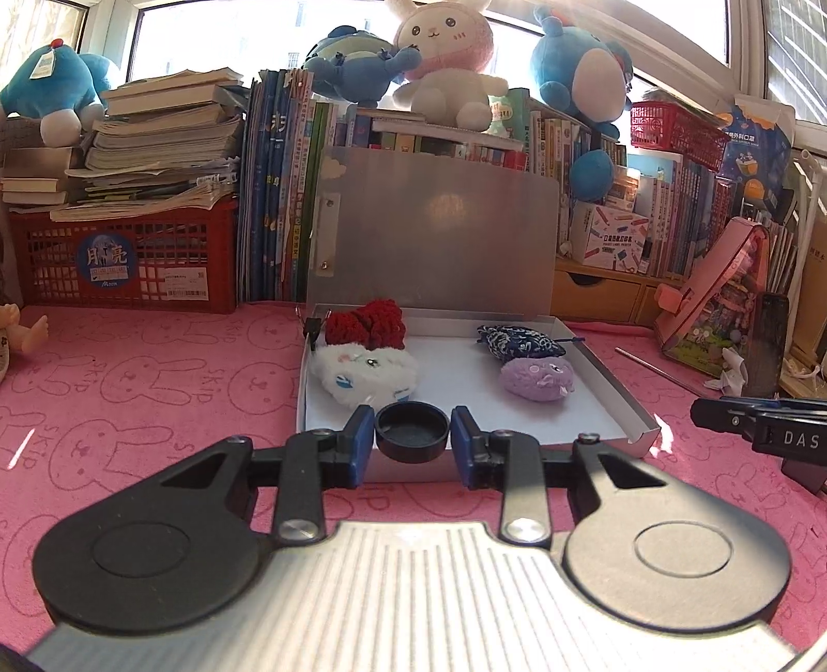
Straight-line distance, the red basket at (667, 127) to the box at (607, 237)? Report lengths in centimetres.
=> From the red basket at (667, 127) to the box at (607, 237) it is 27.0 cm.
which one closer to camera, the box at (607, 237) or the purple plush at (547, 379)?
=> In the depth comparison of the box at (607, 237) and the purple plush at (547, 379), the closer one is the purple plush.
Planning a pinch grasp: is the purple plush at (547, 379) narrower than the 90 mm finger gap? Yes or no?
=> Yes
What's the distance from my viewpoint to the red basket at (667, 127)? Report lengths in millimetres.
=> Measured from the camera, the red basket at (667, 127) is 516 mm away.
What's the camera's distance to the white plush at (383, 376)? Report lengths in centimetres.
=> In camera coordinates, the white plush at (383, 376) has a depth of 30.5 cm.
